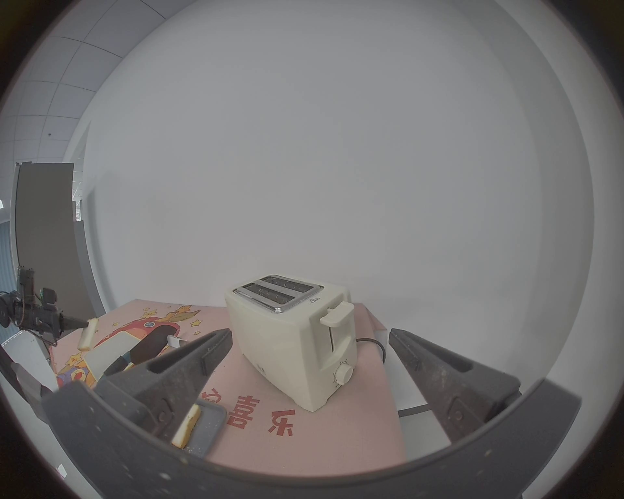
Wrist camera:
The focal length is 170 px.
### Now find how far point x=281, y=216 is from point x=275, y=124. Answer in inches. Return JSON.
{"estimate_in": 10.4}

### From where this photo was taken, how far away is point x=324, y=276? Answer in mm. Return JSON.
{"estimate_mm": 475}

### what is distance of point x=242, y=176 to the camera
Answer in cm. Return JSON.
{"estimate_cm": 44.8}

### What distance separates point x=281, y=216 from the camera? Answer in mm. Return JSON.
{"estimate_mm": 457}

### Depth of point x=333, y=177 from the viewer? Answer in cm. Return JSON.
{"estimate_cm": 41.8}

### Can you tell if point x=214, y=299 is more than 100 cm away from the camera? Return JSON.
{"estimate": false}

